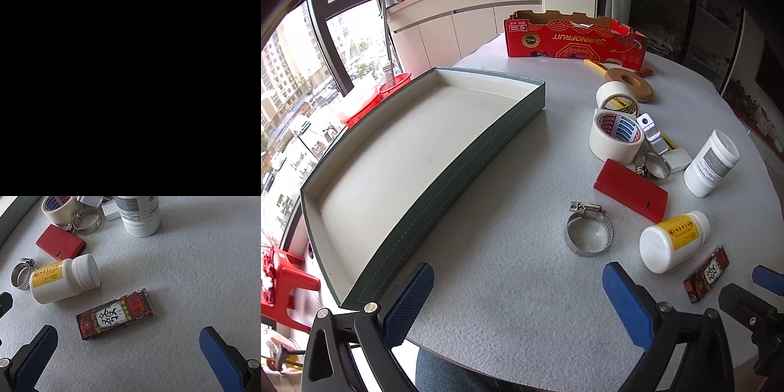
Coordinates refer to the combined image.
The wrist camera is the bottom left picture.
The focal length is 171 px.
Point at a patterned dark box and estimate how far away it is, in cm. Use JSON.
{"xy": [116, 314], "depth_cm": 13.9}
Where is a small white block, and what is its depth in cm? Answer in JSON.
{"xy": [110, 211], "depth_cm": 18.5}
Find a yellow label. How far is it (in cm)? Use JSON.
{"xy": [48, 275], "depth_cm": 13.9}
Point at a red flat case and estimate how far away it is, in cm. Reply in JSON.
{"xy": [61, 245], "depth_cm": 18.1}
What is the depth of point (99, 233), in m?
0.188
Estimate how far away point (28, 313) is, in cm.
17.0
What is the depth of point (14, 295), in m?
0.185
